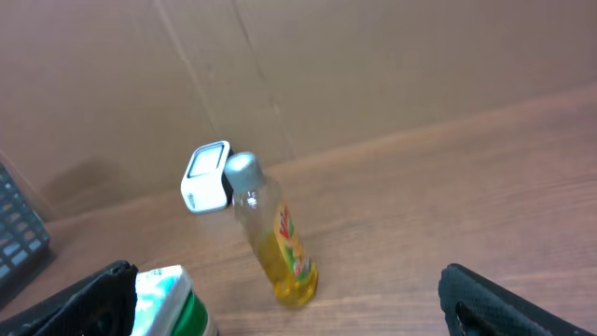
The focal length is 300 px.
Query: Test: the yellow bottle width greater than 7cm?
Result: nope
